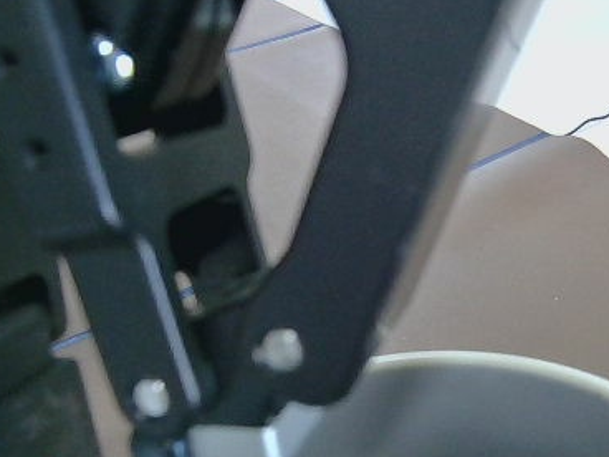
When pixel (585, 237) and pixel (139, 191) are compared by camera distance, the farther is pixel (585, 237).
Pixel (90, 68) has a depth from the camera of 0.092 meters.
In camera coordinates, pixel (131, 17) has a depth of 0.092 meters.
